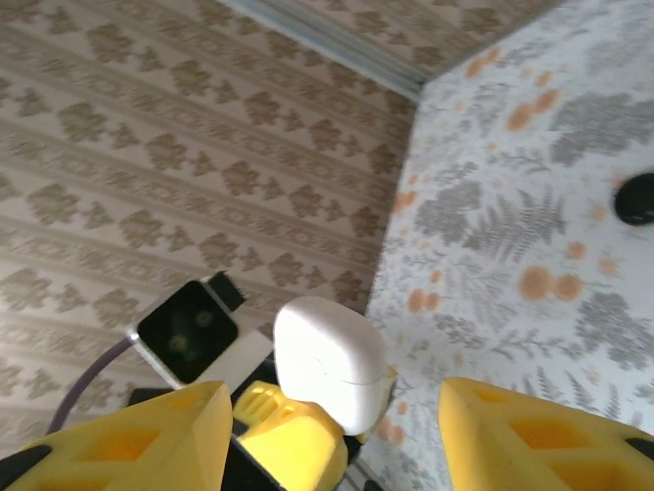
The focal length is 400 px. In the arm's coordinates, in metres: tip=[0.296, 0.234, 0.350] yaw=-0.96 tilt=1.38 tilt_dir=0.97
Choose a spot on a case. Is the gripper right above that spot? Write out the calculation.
Case: pixel (327, 359)
Where the gripper would land: right of the image
Offset right in the image: about -0.026 m
Offset up in the image: about 0.024 m
Image right, in the arm's axes = (cos(yaw), sin(yaw)) = (cos(-0.96), sin(-0.96)) = (0.574, -0.819)
Image up, in the arm's axes = (-sin(yaw), cos(yaw)) = (0.819, 0.574)
Move = offset right * image right + offset up * image up = -0.026 * (0.574, -0.819) + 0.024 * (0.819, 0.574) = (0.005, 0.035) m
Target = tip + move = (0.296, 0.234) + (0.005, 0.035) = (0.301, 0.269) m
Distance to move = sqrt(0.005^2 + 0.035^2) = 0.035 m
Lined up (within 0.02 m)? 0.035 >= 0.02, so no
